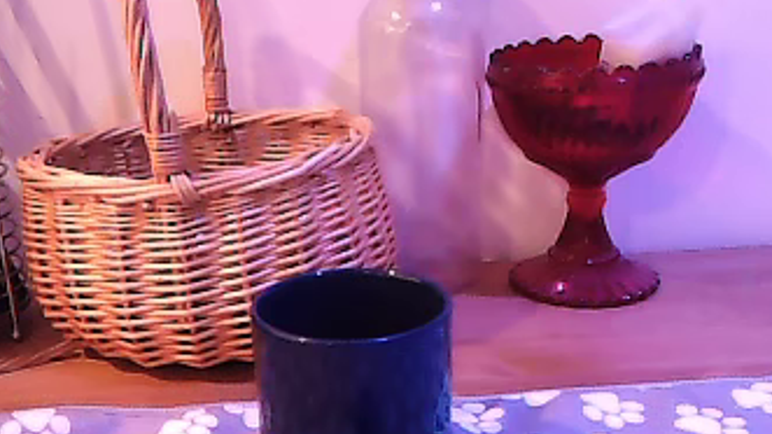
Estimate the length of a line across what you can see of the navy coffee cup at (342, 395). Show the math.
Actual size: about 7.2 cm
Edges: (260, 396), (449, 394)
Size in the image = sqrt((449 - 260)^2 + (396 - 394)^2) = 189 px
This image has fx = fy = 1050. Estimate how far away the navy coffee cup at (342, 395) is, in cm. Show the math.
Distance = focal length * actual size / size in the image = 1050 * 7.2 / 189 = 40.0 cm
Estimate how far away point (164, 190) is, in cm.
54.5
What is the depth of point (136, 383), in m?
0.596
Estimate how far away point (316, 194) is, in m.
0.555
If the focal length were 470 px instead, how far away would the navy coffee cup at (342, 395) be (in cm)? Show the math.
Distance = focal length * actual size / size in the image = 470 * 7.2 / 189 = 17.9 cm
